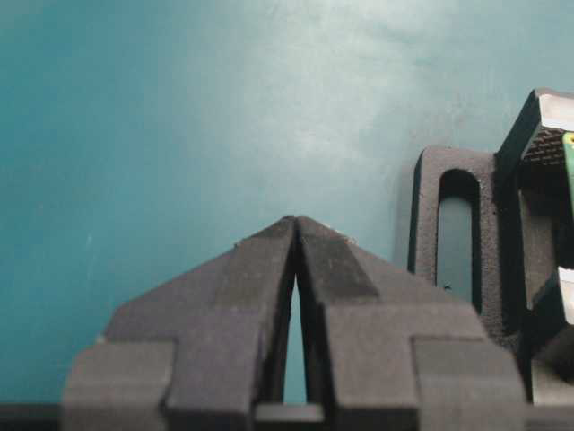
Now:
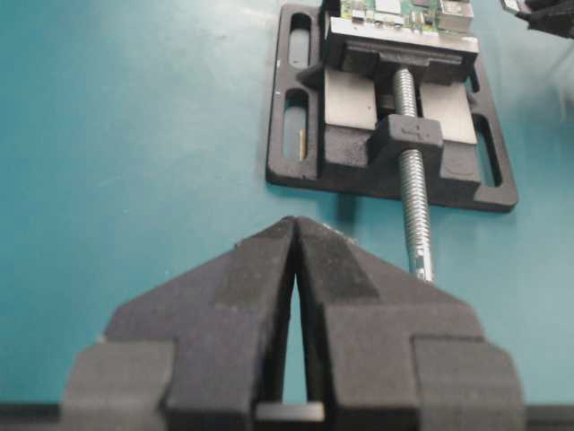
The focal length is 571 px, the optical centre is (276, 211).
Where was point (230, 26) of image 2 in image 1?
[322, 193]
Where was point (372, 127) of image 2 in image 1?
out of view
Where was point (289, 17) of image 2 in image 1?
[436, 179]
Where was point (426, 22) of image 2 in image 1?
out of view
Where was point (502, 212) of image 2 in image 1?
out of view
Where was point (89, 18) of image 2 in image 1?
[61, 180]
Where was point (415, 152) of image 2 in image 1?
out of view
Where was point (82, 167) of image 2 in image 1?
out of view
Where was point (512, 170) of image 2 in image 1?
out of view
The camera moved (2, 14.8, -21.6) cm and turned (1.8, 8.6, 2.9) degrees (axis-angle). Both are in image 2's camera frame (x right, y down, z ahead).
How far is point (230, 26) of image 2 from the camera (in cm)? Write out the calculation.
In image 1: (322, 193)
Lens distortion: small
Corrected for the turn = (322, 193) rotated by (-1.8, -8.6, -2.9) degrees = (236, 211)
Shift in y = 211 - 26 = 185 px
Pixels from centre = 211 - 211 = 0 px
Depth = (focal length × move down - pixels from centre × move ahead) / shift = (571 × 14.8 - 0 × (-21.6)) / 185 = (8450.8 - 0) / 185 = 8450.8 / 185 = 45.7 cm
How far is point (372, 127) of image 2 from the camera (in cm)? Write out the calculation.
In image 1: out of view, so can't triangulate
Depth by eye ≈ 36.2 cm
